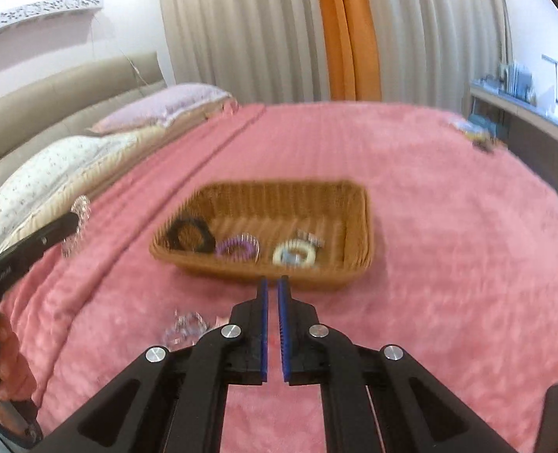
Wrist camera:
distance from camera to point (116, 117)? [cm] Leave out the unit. 79.6
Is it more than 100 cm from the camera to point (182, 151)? Nope.
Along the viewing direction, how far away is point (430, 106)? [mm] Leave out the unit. 1514
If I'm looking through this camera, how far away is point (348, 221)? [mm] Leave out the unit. 351
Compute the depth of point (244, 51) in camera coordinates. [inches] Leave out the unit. 62.1
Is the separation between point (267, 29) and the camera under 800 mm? Nope.
